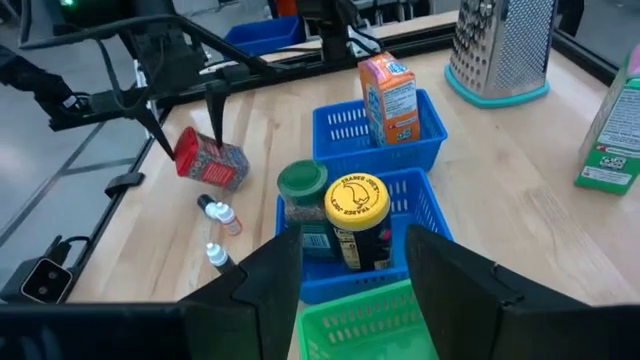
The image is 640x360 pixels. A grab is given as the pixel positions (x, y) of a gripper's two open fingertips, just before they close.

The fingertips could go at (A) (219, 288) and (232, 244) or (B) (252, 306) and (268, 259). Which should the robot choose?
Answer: A

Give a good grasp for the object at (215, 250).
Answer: [[208, 278], [237, 250]]

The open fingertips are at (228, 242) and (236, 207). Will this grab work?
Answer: Yes

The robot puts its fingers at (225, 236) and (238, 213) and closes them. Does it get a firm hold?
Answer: Yes

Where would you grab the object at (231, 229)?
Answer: [[217, 233], [245, 215]]

